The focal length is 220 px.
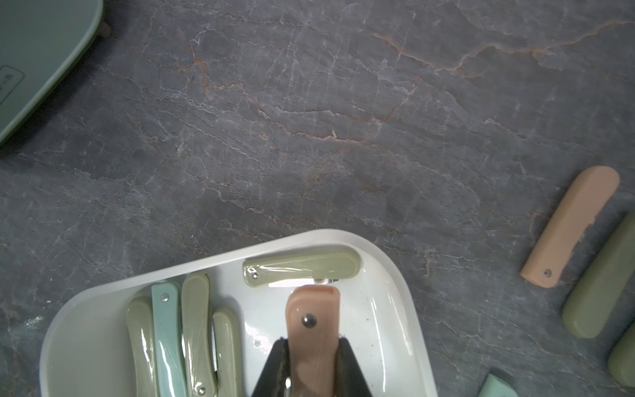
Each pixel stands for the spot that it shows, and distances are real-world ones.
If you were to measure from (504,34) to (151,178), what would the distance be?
1.126 ft

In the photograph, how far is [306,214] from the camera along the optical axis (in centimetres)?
20.0

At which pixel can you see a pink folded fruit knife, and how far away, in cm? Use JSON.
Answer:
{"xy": [313, 319], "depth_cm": 8.5}

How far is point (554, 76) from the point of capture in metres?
0.18

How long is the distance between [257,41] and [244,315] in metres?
0.24

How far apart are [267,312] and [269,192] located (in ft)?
0.32

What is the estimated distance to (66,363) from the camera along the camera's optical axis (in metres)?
0.15

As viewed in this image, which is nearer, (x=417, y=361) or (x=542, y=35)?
(x=417, y=361)

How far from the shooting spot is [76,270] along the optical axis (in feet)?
0.72

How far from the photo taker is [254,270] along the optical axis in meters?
0.19

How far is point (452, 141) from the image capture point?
0.623ft

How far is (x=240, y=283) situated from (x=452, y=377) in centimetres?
19.1

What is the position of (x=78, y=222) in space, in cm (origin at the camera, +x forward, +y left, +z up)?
(22.3, 23.3, -2.3)

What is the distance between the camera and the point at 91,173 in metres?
0.23

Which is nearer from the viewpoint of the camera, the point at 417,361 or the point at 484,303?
the point at 417,361

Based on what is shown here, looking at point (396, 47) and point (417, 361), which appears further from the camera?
point (396, 47)

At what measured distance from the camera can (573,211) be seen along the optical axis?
16.8 cm

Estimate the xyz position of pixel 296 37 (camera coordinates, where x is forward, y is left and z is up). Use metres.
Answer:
(0.210, 0.013, 0.142)
